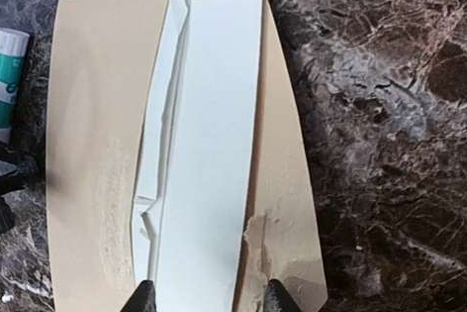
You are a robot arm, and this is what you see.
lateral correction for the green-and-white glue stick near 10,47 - left
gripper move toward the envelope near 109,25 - left 49 mm; up 63 mm; forward 97 mm
